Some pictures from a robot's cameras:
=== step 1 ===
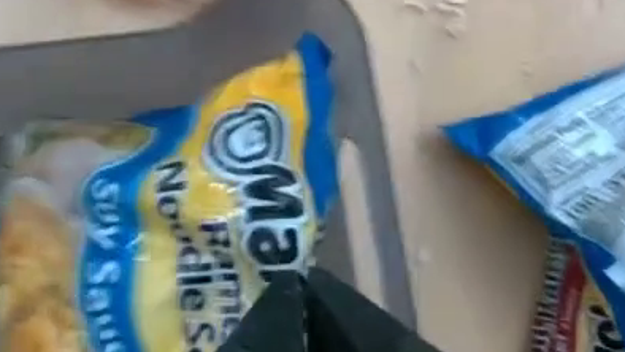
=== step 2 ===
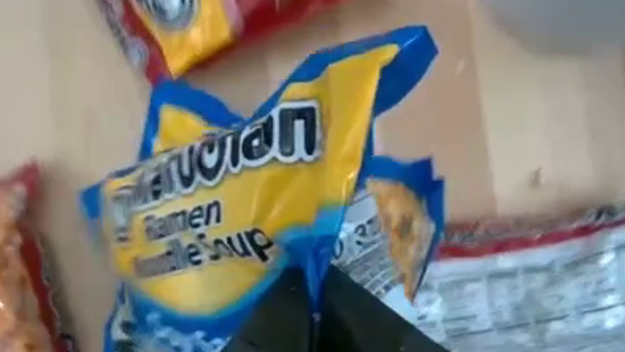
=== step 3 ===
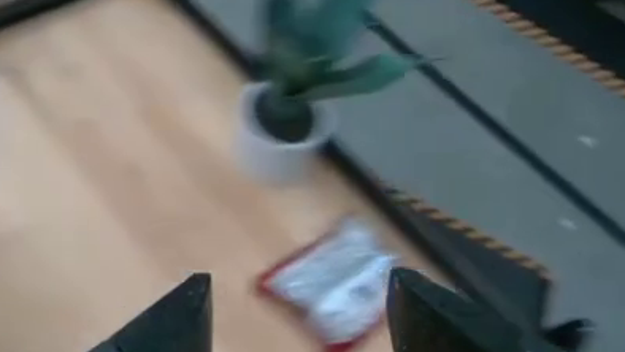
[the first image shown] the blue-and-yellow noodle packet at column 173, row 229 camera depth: 0.12 metres
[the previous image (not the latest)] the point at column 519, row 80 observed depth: 0.25 metres
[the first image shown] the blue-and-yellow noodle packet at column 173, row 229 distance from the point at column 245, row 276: 0.02 metres
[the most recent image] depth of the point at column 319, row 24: 0.47 metres
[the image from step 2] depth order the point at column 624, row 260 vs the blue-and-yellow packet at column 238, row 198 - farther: the point at column 624, row 260
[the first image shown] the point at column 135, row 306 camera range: 0.12 metres
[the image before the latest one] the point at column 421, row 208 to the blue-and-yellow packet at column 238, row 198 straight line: 0.10 metres
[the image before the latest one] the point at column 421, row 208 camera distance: 0.20 metres
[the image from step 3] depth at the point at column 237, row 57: 0.66 metres
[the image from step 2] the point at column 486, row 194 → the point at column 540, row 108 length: 0.05 metres
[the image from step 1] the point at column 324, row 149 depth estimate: 0.13 metres
